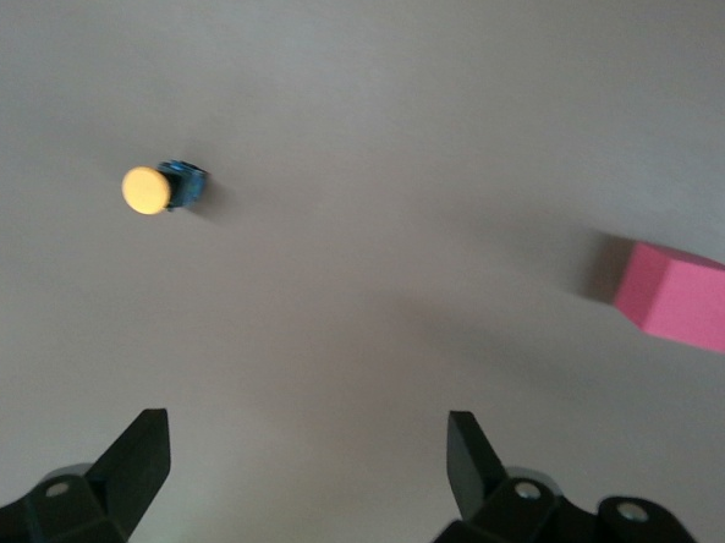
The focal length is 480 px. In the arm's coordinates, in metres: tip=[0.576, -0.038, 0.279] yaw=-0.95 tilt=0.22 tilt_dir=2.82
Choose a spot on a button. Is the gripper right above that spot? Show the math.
Button: pixel (161, 188)
Going straight down, the gripper lands at: (381, 258)
Error right in the picture ~ -0.167 m
Error up in the picture ~ 0.072 m
Picture right, in the arm's axes = (cos(yaw), sin(yaw)) = (cos(-0.95), sin(-0.95)) = (0.582, -0.813)
Picture up, in the arm's axes = (-sin(yaw), cos(yaw)) = (0.813, 0.582)
Move = error right * picture right + error up * picture up = -0.167 * (0.582, -0.813) + 0.072 * (0.813, 0.582) = (-0.039, 0.178) m
Target = tip + move = (0.576, -0.038) + (-0.039, 0.178) = (0.537, 0.140) m
Length of the move = sqrt((-0.039)**2 + 0.178**2) = 0.182 m
Lined up (within 0.02 m)? 0.182 >= 0.02, so no
